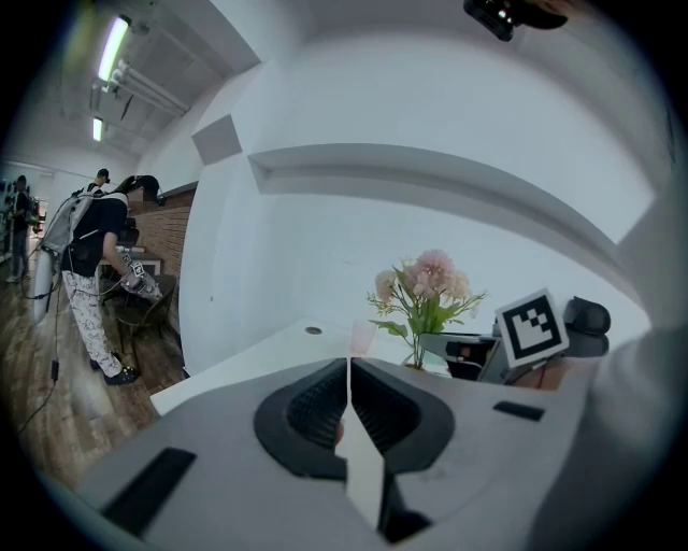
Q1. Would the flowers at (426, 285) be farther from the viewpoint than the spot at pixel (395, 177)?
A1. no

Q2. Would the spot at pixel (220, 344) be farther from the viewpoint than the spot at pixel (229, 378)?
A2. yes

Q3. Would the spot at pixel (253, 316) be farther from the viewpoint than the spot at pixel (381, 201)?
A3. yes

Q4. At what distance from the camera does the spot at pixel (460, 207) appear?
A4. Approximately 567mm.

